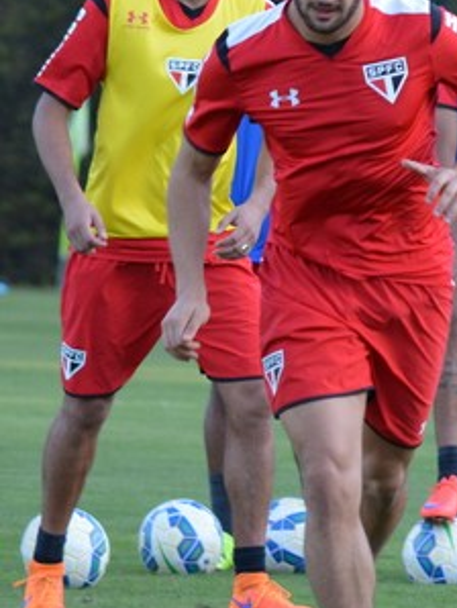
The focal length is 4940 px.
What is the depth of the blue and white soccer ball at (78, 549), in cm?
1803.1
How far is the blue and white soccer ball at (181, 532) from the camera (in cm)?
1917.2
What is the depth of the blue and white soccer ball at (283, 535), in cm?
1943.7
